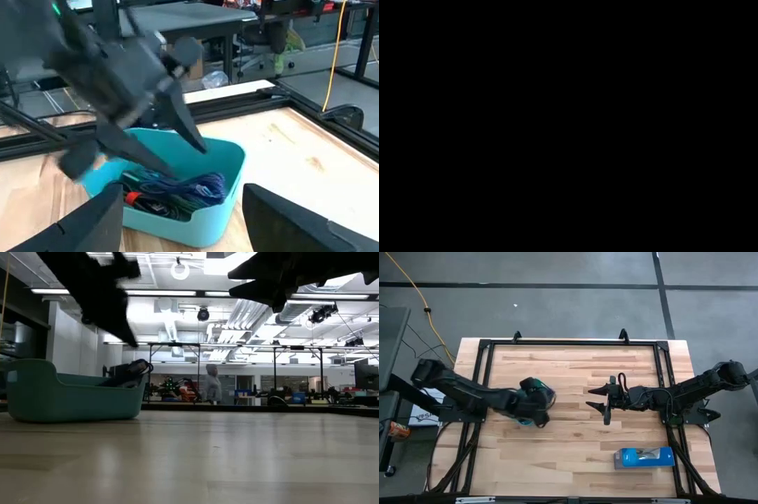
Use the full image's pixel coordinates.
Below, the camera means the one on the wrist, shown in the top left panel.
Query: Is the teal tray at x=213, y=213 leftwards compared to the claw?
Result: no
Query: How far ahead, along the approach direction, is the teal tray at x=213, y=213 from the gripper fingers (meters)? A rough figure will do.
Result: 0.18
